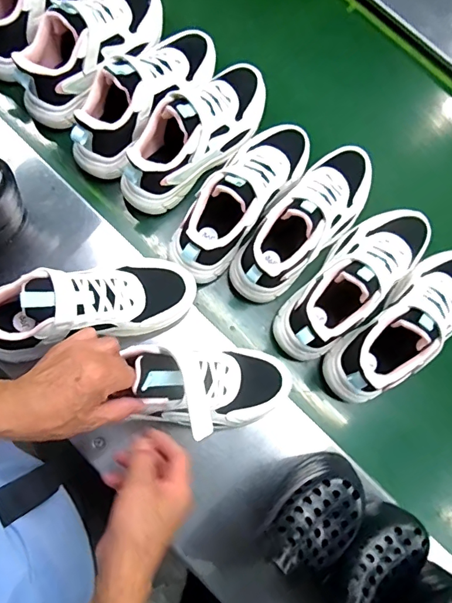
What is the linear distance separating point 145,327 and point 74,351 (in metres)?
0.14

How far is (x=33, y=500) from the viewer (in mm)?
396

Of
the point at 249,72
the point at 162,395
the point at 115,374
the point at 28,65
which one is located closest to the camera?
the point at 115,374

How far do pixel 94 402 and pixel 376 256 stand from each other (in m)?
0.39

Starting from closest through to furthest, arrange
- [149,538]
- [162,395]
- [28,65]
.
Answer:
1. [149,538]
2. [162,395]
3. [28,65]

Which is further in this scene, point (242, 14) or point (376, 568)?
point (242, 14)

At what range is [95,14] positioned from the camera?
0.60 meters

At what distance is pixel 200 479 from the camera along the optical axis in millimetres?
552

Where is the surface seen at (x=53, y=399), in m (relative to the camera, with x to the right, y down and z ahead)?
(-0.154, 0.087, 0.381)

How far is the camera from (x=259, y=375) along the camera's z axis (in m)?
0.53

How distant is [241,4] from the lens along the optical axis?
2.459 ft

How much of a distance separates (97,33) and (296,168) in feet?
1.09

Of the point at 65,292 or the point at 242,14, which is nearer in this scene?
the point at 65,292

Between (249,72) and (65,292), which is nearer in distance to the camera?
(65,292)

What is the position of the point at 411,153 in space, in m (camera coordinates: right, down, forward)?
(0.300, -0.241, 0.739)

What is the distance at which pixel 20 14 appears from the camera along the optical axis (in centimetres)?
58.9

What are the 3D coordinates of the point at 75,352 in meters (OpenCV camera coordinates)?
(-0.146, 0.049, 0.415)

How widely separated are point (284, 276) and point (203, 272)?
0.11 meters

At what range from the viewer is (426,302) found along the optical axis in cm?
56.3

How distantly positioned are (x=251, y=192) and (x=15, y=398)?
35.3cm

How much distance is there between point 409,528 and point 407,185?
52.6cm

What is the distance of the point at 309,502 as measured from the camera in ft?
1.47

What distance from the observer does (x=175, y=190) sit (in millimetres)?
623
